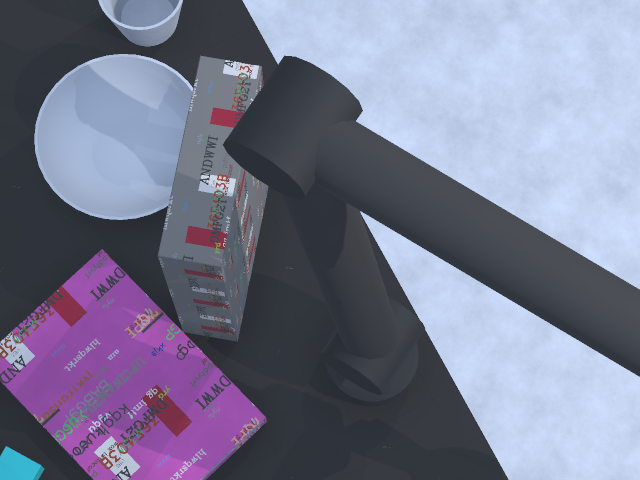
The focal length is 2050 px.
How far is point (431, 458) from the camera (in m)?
2.038
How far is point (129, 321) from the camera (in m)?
2.051
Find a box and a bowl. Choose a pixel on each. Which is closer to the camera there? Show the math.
Box: pixel (213, 206), depth ≈ 179.5 cm
Bowl: pixel (114, 135), depth ≈ 212.6 cm
Depths: 179.5 < 212.6
Answer: box
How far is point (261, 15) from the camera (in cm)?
315.6
